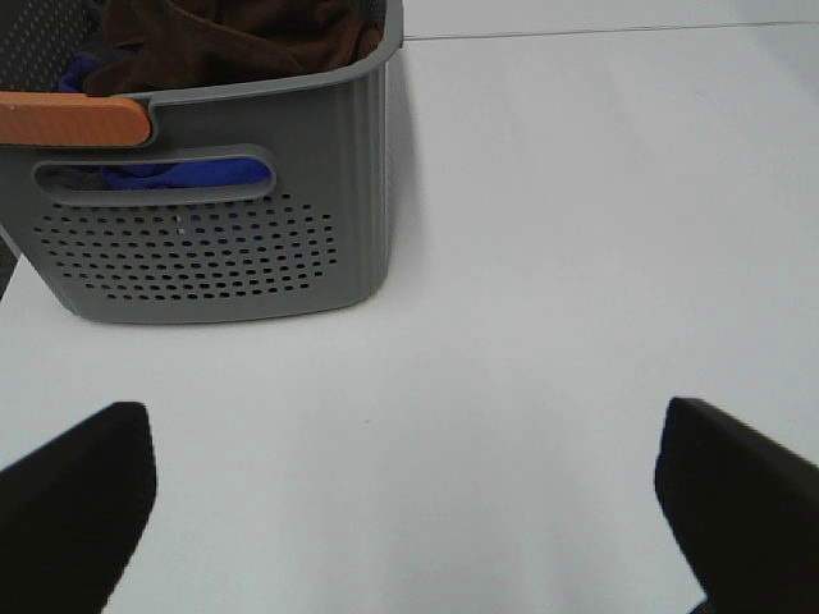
Prompt: Which way does the dark brown towel at (236,39) travel if it's shoved inward, toward the photo's middle, right or left?
Response: right

Prompt: Pushing the orange strip leftward: does that bring it nearer the image centre?
Response: no

Prompt: To close the sideways distance to the orange strip, should the arm shift left or right as seen by the wrist camera?
Response: left

